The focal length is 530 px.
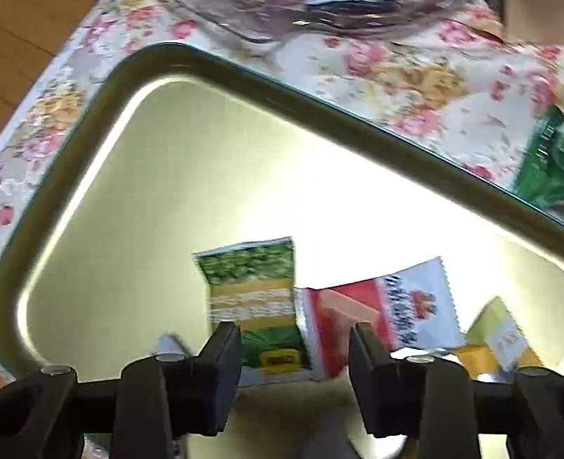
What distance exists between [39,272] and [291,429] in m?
0.164

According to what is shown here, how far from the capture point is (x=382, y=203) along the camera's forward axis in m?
0.266

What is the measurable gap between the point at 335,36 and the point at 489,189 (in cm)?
11.5

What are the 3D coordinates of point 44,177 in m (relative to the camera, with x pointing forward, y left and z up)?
(0.261, 0.128, 0.027)

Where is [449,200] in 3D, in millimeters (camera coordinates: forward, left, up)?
(262, -87, 15)

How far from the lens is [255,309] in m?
0.253

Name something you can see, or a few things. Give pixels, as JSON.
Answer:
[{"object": "red-and-white wafer packet", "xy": [377, 317]}]

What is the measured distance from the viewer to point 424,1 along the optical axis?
27.3 cm

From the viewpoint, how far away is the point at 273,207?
0.893 ft

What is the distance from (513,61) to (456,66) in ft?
0.105

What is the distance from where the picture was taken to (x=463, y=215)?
0.853ft

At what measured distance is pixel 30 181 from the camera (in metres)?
0.288

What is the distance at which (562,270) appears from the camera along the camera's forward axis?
0.247 metres

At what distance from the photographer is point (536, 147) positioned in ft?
0.846

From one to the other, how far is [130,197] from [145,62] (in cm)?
7.7

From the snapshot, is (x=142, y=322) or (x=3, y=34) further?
(x=3, y=34)

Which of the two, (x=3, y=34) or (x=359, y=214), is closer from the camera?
(x=359, y=214)
